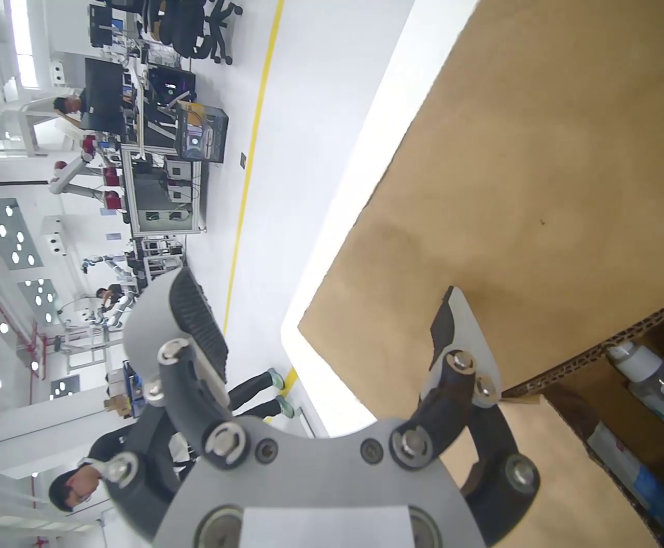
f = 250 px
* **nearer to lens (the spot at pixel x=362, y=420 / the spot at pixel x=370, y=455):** The spot at pixel x=370, y=455
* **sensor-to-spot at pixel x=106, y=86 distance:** 2.31 meters
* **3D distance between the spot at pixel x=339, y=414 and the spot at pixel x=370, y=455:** 0.54 meters
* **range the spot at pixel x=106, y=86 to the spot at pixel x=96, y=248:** 3.79 meters
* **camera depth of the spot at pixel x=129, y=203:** 2.86 meters
